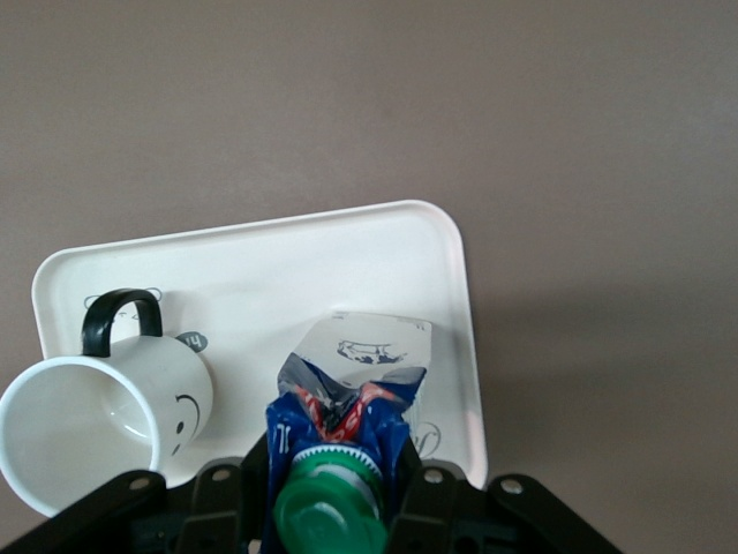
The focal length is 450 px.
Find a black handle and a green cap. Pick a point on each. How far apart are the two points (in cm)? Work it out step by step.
Black handle: at (100, 314), depth ≈ 25.5 cm
Green cap: at (329, 502), depth ≈ 11.3 cm
Offset in the image plane ≈ 15.0 cm
Depth offset = 25.5 − 11.3 = 14.2 cm
Distance = √(offset in the image plane² + depth offset²) = √(15.0² + 14.2²) = 20.7 cm
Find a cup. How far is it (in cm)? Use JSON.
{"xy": [117, 409], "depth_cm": 32.0}
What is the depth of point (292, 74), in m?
0.31
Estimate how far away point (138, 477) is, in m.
0.11
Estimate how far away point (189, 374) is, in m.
0.30
